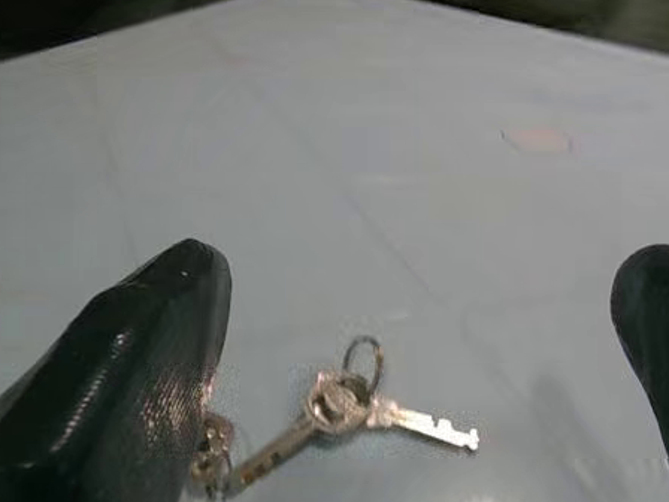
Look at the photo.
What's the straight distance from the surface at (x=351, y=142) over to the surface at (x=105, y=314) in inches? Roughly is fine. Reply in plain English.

Estimated: 12 inches.

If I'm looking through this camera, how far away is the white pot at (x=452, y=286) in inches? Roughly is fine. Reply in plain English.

I'd need a view that shows the white pot, and this one doesn't.

